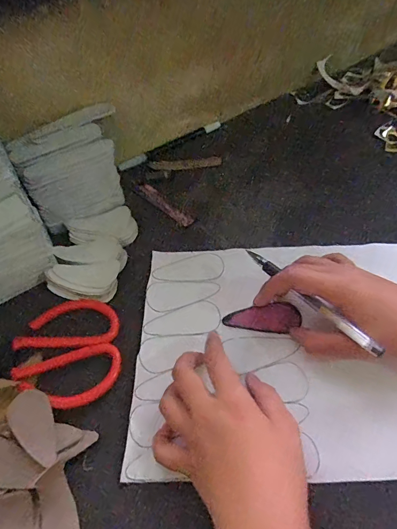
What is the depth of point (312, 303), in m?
0.30
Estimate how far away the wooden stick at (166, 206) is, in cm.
42.8
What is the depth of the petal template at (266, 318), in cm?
33.8
